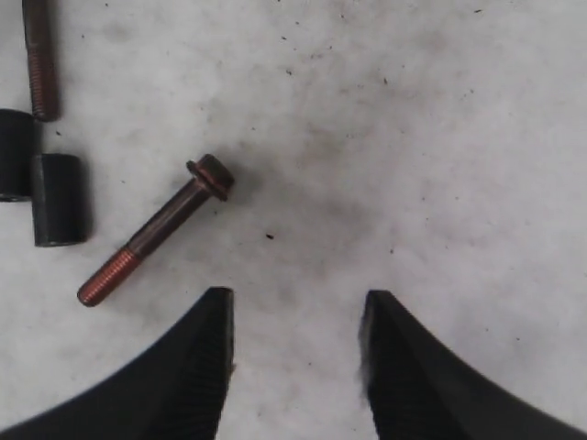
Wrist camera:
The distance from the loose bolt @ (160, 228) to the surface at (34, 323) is 6.6 cm.
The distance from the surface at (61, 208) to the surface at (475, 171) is 16.1 cm.
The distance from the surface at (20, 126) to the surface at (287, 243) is 11.4 cm.
